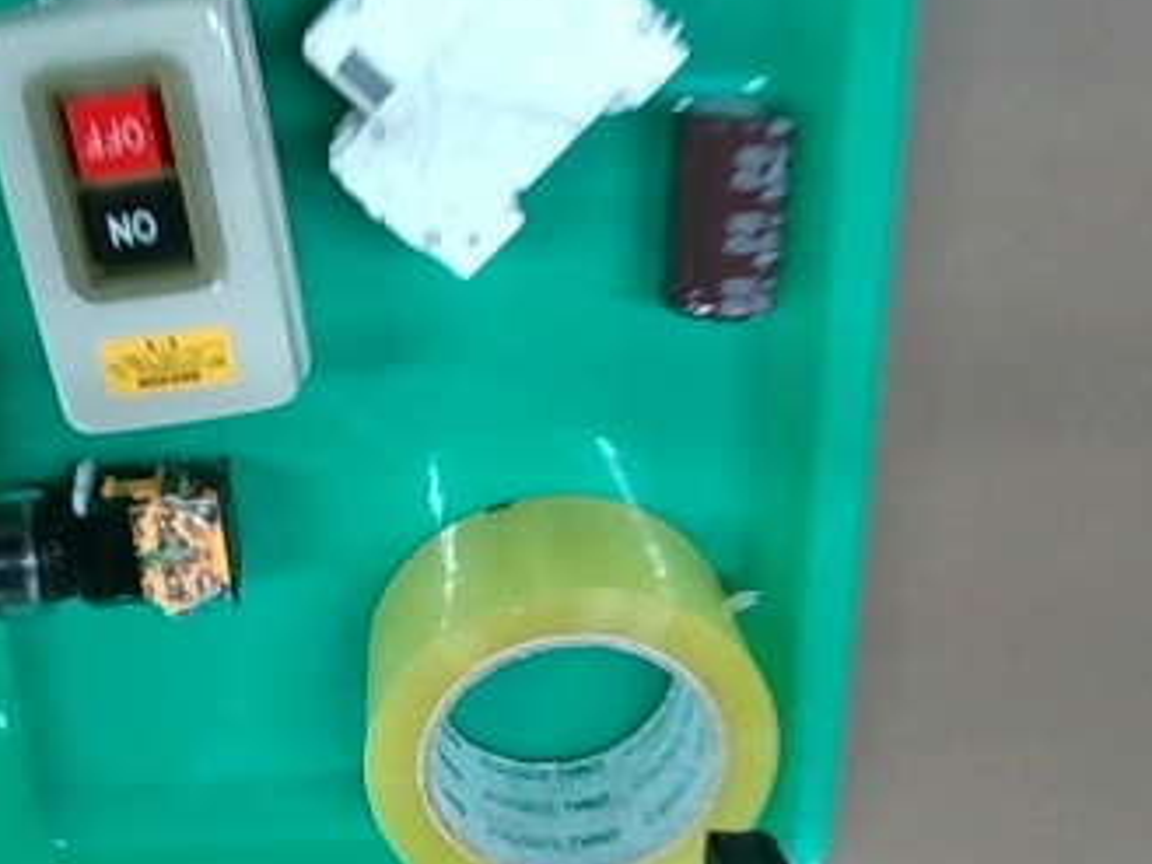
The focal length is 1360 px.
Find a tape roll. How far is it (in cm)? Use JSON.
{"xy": [576, 722], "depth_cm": 41.5}
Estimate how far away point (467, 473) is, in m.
0.382
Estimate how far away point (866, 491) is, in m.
0.357
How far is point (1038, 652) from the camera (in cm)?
41.1
